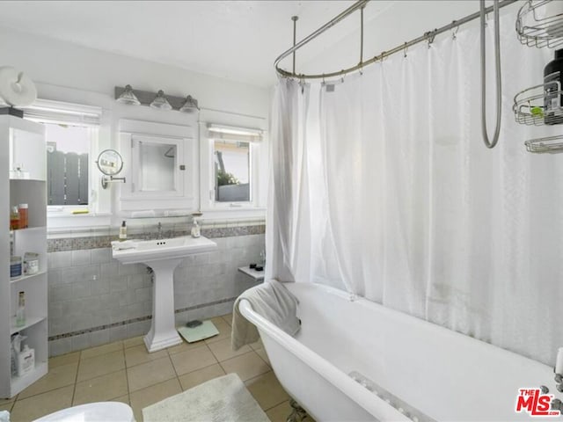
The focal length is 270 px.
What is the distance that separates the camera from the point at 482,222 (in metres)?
1.38

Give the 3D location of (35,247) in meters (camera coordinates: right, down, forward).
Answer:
(-1.92, 0.29, 2.11)

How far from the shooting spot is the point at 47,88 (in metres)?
2.26

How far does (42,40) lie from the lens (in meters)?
2.25

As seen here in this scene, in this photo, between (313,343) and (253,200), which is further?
(253,200)

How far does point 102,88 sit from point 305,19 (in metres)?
1.90

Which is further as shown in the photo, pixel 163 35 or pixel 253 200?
pixel 253 200

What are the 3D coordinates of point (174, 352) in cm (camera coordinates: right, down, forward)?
(-94, 124, 238)

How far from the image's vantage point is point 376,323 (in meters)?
1.76

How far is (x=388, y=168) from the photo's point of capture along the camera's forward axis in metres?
1.74

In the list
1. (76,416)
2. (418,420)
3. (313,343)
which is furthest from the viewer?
(313,343)

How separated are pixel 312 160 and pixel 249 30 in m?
1.20

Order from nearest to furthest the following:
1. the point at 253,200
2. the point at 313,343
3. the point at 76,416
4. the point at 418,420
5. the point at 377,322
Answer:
the point at 76,416
the point at 418,420
the point at 377,322
the point at 313,343
the point at 253,200

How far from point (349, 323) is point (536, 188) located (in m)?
1.32

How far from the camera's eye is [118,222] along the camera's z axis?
2572 millimetres

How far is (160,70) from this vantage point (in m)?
2.73

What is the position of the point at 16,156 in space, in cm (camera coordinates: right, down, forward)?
(-200, -41, 204)

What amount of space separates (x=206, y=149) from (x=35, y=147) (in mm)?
1413

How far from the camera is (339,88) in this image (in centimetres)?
206

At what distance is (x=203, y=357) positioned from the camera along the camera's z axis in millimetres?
2293

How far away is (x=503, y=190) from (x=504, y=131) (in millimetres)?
278

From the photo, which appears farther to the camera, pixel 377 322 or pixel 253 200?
pixel 253 200

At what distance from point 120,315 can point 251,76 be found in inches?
111
